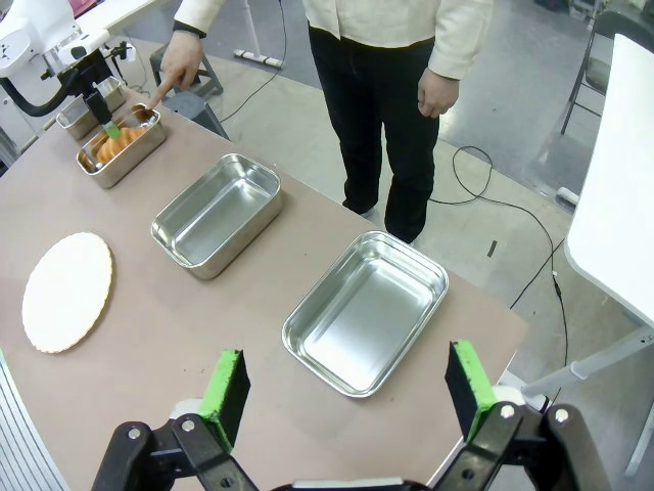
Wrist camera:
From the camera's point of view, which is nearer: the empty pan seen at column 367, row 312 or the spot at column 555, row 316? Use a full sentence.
Of the two, the empty pan seen at column 367, row 312 and the spot at column 555, row 316, the one nearest the camera is the empty pan seen at column 367, row 312.

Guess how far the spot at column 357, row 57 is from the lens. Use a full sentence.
The distance from the camera to the spot at column 357, row 57 comes out to 0.75 m.

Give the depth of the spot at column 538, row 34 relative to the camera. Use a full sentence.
In camera coordinates, the spot at column 538, row 34 has a depth of 2.33 m.

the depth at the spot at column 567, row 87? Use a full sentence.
The range from the camera to the spot at column 567, row 87 is 1.95 m.

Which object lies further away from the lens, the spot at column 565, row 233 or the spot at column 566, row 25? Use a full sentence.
Of the spot at column 565, row 233 and the spot at column 566, row 25, the one farther from the camera is the spot at column 566, row 25.

